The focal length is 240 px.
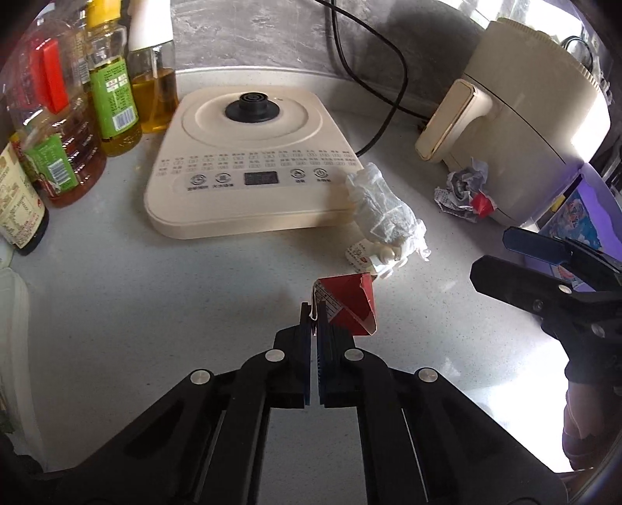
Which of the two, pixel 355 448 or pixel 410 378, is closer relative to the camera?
pixel 410 378

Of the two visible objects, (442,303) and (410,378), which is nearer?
(410,378)

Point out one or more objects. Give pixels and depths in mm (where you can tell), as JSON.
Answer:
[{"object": "air fryer", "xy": [525, 117]}, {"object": "red carton scrap", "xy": [348, 305], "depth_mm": 126}, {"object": "counter", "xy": [156, 303], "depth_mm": 125}, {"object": "induction cooker", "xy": [253, 155], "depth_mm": 172}]

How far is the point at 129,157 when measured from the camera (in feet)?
0.607

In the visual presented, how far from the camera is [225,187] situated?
0.490ft

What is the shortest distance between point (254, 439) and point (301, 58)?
0.360m

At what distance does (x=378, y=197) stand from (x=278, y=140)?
10.2 centimetres

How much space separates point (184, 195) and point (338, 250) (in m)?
0.114

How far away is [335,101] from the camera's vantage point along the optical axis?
0.966ft

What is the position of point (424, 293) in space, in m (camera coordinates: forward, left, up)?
(0.170, -0.089, -0.034)

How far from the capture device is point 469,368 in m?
0.141

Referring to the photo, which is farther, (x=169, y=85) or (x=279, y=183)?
(x=169, y=85)

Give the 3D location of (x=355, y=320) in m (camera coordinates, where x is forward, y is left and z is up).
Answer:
(0.127, -0.025, -0.039)

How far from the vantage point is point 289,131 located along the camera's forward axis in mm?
200

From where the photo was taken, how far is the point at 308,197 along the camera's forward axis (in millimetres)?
158

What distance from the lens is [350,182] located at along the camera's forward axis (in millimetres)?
160

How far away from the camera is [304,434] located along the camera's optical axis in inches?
4.11

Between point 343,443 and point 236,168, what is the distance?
195 millimetres
